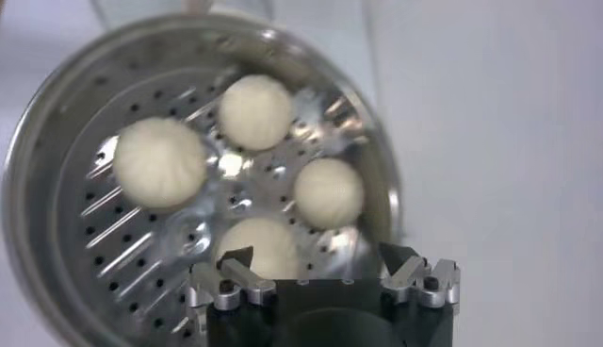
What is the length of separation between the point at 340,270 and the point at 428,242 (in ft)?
0.804

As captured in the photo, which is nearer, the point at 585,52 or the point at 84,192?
the point at 84,192

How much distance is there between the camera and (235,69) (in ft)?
1.054

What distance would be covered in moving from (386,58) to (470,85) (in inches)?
8.41

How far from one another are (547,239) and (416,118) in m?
0.275

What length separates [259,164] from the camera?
321 millimetres

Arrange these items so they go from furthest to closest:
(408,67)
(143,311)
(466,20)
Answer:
(408,67), (466,20), (143,311)

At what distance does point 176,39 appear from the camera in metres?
0.261

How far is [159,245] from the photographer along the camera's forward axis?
26.5 centimetres

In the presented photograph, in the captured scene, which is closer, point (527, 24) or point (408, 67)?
point (527, 24)

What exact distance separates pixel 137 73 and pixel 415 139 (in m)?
0.445

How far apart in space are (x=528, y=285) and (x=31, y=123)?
507 millimetres

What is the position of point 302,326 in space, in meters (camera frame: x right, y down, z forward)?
(0.000, 0.063, 0.133)

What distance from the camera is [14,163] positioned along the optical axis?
0.608 ft

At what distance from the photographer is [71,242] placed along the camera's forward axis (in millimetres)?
239

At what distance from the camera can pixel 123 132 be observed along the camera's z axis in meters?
0.255

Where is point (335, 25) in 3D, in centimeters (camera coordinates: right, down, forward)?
(6.6, -31.7, 64.0)

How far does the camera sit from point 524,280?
37.9 centimetres

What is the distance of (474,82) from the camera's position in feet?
1.495

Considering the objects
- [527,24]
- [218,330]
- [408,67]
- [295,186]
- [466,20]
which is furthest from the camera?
[408,67]

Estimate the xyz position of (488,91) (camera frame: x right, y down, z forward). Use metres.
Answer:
(0.261, -0.123, 0.436)

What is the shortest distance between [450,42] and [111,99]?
48.8cm

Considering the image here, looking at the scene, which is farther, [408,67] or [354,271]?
[408,67]
